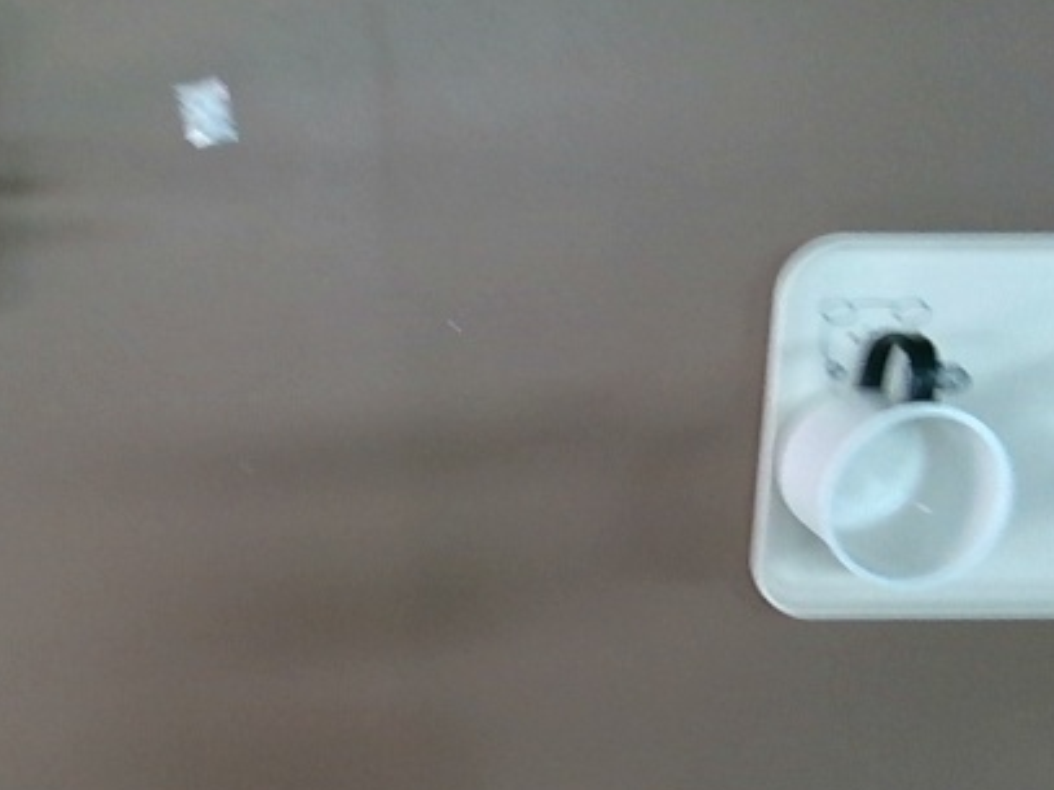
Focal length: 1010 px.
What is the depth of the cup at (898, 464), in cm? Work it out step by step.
True span ≈ 11.5 cm
Edge pixels: (831, 397), (987, 553)
Apparent span = √((987 - 831)² + (553 - 397)²) = 221 px
Distance from the camera = focal length · true span / apparent span = 1010 · 11.5 / 221 = 52.6 cm
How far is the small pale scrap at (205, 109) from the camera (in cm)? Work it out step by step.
True span ≈ 3.3 cm
Edge pixels: (200, 82), (213, 146)
Apparent span = √((213 - 200)² + (146 - 82)²) = 65 px
Distance from the camera = focal length · true span / apparent span = 1010 · 3.3 / 65 = 51.3 cm
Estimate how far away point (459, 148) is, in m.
0.536
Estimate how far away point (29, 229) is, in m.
0.550
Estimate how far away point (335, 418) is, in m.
0.575
